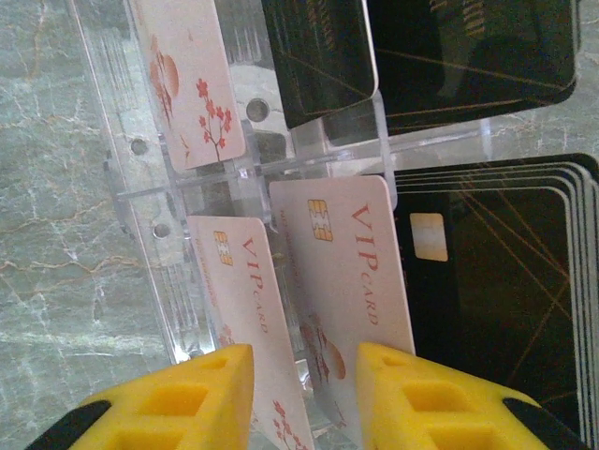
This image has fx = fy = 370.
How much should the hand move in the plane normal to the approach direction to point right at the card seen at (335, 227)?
It's 0.8 centimetres right and 3.2 centimetres up in the gripper's frame.
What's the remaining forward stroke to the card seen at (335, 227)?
Close to 1.2 centimetres.
